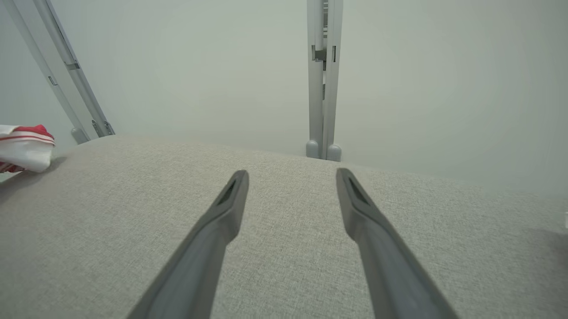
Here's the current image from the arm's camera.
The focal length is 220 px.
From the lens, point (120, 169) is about 35.9 cm away.
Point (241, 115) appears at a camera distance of 71.6 cm.
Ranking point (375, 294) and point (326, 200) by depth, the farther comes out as point (326, 200).
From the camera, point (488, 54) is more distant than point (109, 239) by 17.4 cm.
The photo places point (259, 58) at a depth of 59.6 cm.
